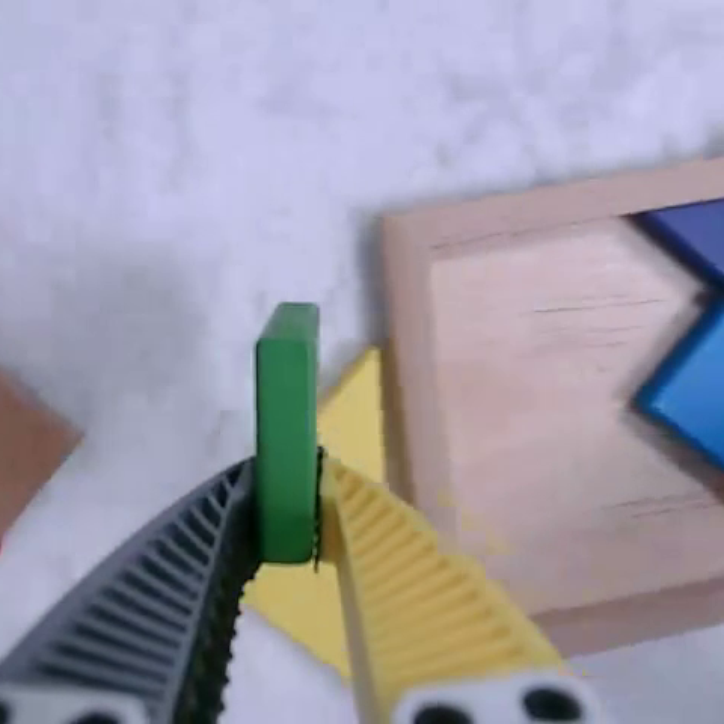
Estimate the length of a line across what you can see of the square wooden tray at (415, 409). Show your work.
True size ≈ 11.8 cm
Edges: (589, 180), (624, 643)
Size in the image = √((624 - 589)² + (643 - 180)²) = 464 px
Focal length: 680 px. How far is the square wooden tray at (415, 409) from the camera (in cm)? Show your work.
Distance from the camera = focal length · true size / size in the image = 680 · 11.8 / 464 = 17.3 cm
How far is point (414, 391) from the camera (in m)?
0.163
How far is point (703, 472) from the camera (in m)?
0.176
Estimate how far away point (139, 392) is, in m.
0.166
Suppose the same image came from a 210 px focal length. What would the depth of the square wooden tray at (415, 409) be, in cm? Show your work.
Distance from the camera = focal length · true size / size in the image = 210 · 11.8 / 464 = 5.3 cm
